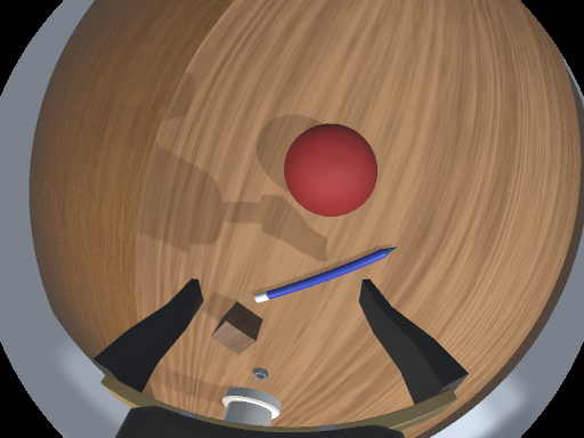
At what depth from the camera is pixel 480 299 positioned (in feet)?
0.501

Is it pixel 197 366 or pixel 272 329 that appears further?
pixel 197 366

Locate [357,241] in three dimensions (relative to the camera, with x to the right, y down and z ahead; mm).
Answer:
(53, 18, 152)

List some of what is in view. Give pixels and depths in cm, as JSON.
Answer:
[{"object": "block", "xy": [237, 329], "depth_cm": 14.2}, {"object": "ball", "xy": [331, 170], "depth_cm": 8.9}, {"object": "nut", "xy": [260, 371], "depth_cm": 18.4}, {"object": "pen", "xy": [324, 275], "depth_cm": 15.2}]

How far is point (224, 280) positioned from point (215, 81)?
0.591 ft

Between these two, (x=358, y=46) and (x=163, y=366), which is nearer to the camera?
(x=358, y=46)

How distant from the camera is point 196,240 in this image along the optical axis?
0.534 ft

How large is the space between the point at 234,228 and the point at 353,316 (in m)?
0.135

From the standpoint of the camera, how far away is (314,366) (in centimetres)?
18.3

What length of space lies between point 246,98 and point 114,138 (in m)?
1.321

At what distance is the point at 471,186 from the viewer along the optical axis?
0.435ft

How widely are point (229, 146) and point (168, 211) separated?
85mm

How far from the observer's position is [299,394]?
198mm

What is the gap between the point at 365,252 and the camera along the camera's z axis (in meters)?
0.153

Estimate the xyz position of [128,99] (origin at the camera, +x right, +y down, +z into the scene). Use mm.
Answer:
(-1001, -729, 747)

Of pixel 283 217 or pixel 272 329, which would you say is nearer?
pixel 283 217

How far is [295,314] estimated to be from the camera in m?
0.169

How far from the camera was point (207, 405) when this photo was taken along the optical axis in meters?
0.235
